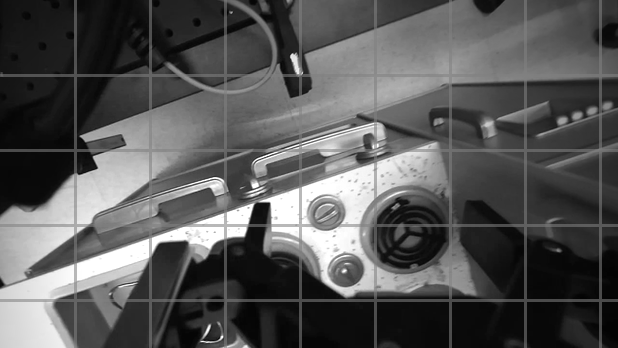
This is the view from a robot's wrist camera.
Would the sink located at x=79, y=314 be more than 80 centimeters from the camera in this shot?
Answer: Nope.
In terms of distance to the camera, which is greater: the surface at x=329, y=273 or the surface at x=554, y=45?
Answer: The surface at x=554, y=45.
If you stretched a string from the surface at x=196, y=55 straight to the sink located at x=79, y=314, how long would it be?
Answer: About 42.8 centimeters.
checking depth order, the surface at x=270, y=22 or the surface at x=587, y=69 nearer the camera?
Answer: The surface at x=270, y=22.
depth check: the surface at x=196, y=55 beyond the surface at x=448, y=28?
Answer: Nope.
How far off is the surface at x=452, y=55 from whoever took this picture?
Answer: About 96.9 centimeters.
